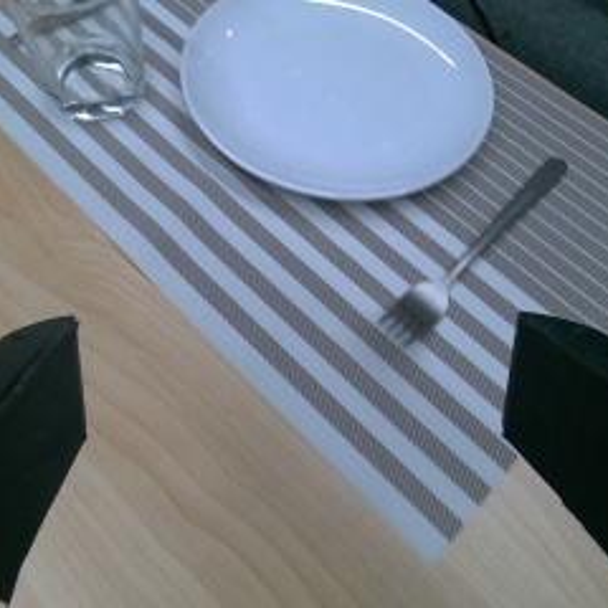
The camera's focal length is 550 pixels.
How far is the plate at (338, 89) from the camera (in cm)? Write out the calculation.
True span ≈ 19.6 cm
Edges: (186, 100), (492, 100)
Apparent span = 492 − 186 = 306 px
Depth = focal length × true span / apparent span = 550 × 19.6 / 306 = 35.2 cm
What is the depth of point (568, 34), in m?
1.38
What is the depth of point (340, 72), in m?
0.37
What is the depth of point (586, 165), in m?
0.35
